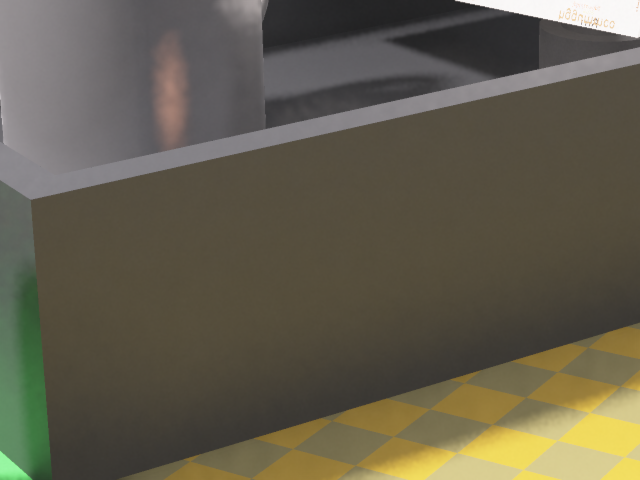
How far is pixel (452, 391) from where the picture was taken?

roughly 0.565 metres

How far is pixel (199, 131) from where the picture was taken?

roughly 0.696 metres

Give the depth of pixel (534, 57) relative to the camera.

roughly 0.835 metres

At what distance from the camera does pixel (419, 348) appear?

roughly 0.562 metres

How far does the camera sit from pixel (14, 436)?

roughly 0.528 metres

